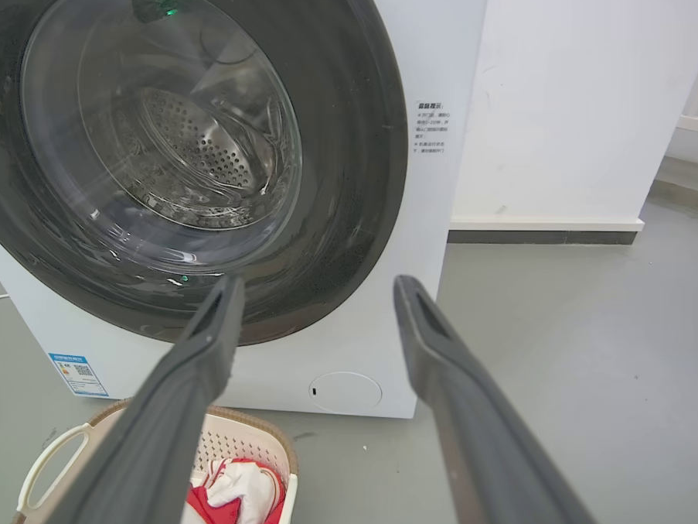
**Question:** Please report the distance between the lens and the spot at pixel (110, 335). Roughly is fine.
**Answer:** Close to 56 cm.

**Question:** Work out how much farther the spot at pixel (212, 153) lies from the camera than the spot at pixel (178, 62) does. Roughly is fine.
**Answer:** I'd say 7 cm.

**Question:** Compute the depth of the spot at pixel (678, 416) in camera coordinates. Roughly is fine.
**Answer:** I'd estimate 68 cm.

